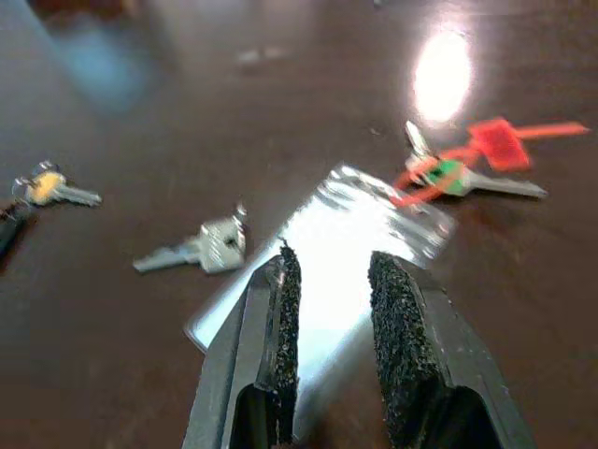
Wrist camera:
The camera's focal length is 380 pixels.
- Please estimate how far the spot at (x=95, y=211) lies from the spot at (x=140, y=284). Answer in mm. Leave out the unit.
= 55
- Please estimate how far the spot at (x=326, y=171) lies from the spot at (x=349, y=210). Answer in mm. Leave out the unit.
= 25
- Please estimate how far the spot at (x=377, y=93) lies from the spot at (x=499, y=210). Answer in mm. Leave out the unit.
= 88
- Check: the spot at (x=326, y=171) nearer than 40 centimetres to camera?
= yes
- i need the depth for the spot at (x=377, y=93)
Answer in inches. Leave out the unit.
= 7.6
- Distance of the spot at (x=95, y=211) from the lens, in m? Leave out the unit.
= 0.178
